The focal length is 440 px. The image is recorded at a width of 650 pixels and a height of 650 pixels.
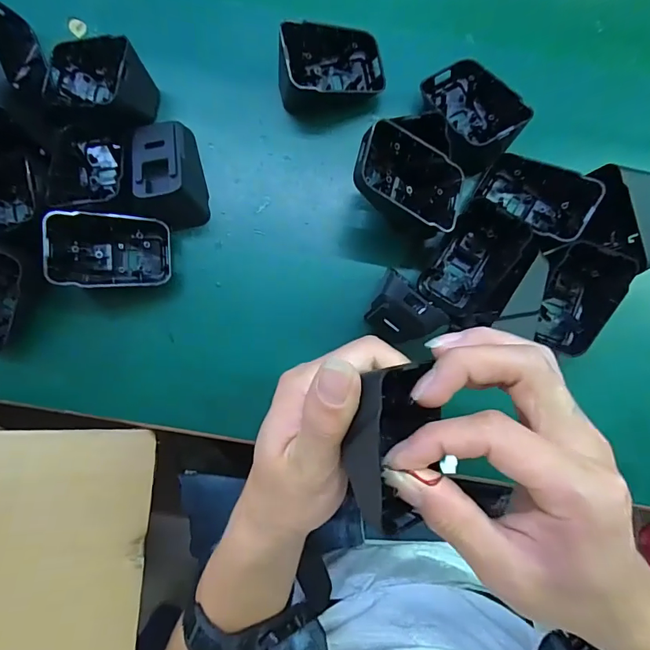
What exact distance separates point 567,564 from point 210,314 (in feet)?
0.78

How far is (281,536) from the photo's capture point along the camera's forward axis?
0.21 metres

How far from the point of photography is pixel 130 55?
26.8 centimetres

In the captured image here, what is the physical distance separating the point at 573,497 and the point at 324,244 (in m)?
0.21

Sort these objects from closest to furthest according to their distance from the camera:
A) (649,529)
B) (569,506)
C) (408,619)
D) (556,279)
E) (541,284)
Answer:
(569,506) → (541,284) → (556,279) → (408,619) → (649,529)

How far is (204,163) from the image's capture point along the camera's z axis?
0.983ft

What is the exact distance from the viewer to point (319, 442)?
0.18 m

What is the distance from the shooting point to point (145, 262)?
294mm

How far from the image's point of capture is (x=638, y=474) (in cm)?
29.9

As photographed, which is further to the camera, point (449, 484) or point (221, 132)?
point (221, 132)

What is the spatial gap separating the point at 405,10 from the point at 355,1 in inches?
1.52

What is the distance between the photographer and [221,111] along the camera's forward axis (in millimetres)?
304

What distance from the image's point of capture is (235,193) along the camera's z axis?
11.78 inches

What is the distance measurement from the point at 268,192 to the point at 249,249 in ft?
0.14

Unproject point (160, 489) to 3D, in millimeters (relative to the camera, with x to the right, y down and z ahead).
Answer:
(-112, 112, 301)

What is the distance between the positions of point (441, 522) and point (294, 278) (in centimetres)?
18.1

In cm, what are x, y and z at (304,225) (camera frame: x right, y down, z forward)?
(-1.4, -6.8, 30.1)

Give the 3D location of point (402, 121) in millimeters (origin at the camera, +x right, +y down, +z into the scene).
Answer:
(46, -121, 262)

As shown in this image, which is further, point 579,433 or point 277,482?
point 277,482

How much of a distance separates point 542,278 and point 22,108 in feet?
1.07

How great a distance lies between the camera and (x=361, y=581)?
1.172 feet

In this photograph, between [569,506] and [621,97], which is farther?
[621,97]

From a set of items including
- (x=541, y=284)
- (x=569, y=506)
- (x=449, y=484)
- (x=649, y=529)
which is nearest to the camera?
(x=569, y=506)
